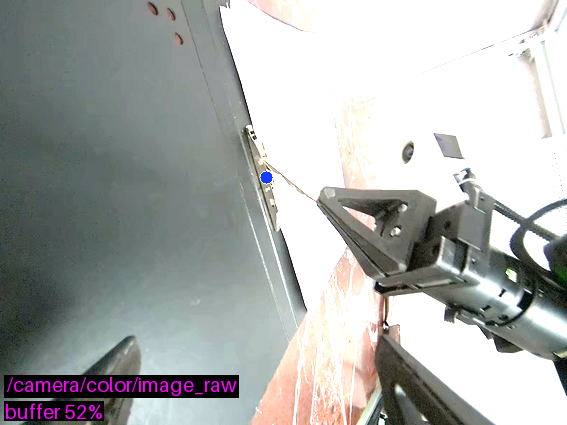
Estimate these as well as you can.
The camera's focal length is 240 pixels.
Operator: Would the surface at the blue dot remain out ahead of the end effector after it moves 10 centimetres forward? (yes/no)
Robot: yes
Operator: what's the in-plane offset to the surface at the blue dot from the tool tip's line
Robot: 1.3 centimetres to the right / 0.9 centimetres up
